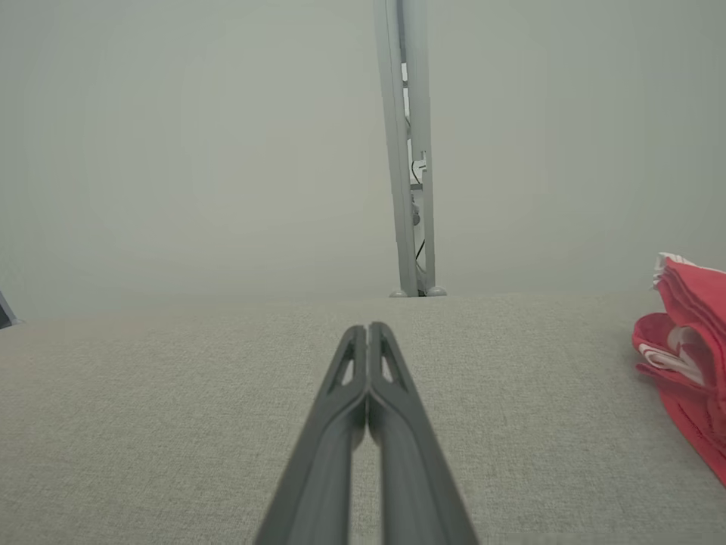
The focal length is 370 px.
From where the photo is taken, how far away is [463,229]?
0.71m

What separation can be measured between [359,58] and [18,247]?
0.85 metres

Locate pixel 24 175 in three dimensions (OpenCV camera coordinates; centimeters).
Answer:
(-69.2, -20.0, 75.8)

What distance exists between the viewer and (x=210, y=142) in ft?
2.29

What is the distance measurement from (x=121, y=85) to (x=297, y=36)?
33.0 centimetres

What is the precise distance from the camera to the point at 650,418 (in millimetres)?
232

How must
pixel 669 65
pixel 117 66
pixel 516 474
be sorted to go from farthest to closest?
1. pixel 117 66
2. pixel 669 65
3. pixel 516 474

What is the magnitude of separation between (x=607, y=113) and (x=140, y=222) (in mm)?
873

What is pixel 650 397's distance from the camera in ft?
0.81

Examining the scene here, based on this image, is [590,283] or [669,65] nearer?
[669,65]

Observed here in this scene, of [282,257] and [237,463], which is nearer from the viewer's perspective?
[237,463]

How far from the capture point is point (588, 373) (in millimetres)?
279

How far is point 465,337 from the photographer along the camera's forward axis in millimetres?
347

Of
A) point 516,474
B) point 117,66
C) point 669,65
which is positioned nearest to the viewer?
point 516,474

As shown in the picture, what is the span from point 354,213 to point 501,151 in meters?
0.28

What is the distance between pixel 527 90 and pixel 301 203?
0.42 metres

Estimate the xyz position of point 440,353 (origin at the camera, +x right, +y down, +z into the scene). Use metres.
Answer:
(0.068, 0.072, 0.325)

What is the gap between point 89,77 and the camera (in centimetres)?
67.5

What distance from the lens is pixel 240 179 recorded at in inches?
28.24

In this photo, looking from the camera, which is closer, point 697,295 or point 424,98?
point 697,295

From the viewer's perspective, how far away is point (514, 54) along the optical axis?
59.0 cm

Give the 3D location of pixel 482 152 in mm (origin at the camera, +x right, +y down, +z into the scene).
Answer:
(202, -203, 652)

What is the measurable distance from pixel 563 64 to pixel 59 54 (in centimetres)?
84.7
